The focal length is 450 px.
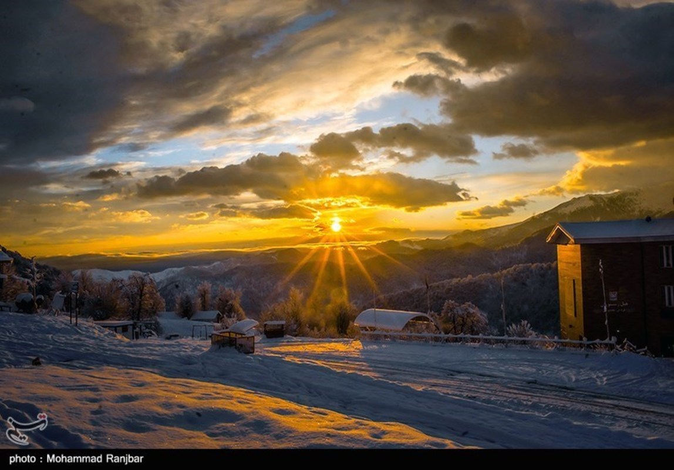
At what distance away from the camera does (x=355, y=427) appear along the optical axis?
1086 cm

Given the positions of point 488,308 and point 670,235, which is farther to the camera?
point 488,308

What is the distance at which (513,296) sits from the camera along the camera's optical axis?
73125 millimetres

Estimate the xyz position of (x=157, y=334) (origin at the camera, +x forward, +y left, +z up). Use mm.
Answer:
(70250, 28051, -15564)

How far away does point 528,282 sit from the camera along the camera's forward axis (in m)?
74.1

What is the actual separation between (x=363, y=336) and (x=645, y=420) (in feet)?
72.5

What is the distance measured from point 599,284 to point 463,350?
679 inches

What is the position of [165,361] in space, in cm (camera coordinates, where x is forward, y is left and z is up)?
(2095, 798, -590)

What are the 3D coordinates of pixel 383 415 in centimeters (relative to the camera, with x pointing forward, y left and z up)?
(1329, -136, -532)

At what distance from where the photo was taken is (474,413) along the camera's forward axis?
13.7 m

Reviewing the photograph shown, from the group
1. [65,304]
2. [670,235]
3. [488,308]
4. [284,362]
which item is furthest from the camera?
[488,308]

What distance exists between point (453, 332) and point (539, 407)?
119 ft

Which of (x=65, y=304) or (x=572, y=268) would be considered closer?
(x=572, y=268)

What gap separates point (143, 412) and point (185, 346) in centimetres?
1755

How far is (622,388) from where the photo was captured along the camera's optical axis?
16797mm

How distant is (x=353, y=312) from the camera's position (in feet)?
212

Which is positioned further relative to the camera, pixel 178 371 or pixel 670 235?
pixel 670 235

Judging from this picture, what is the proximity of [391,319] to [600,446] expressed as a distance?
24825mm

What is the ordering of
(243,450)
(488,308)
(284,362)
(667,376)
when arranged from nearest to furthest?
1. (243,450)
2. (667,376)
3. (284,362)
4. (488,308)

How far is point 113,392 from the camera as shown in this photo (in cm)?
1264

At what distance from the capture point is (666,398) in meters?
15.4

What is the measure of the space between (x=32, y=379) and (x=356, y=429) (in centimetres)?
1082

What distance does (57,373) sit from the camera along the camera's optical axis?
51.6ft
